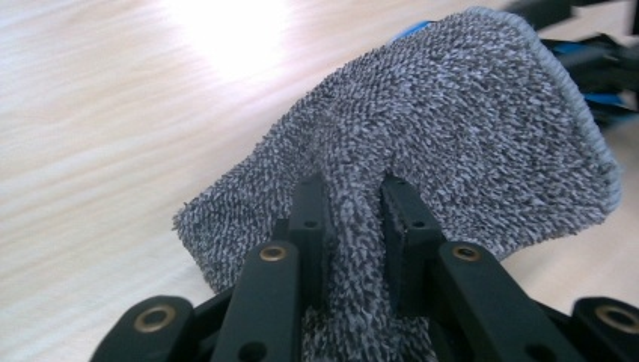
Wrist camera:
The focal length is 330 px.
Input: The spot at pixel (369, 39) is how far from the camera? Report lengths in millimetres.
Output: 234
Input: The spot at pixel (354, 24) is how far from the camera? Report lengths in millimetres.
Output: 241
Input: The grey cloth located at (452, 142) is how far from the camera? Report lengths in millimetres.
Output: 90
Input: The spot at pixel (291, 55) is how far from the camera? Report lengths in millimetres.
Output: 220
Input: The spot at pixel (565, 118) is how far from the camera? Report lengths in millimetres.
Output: 89
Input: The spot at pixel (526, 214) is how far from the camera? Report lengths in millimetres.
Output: 91
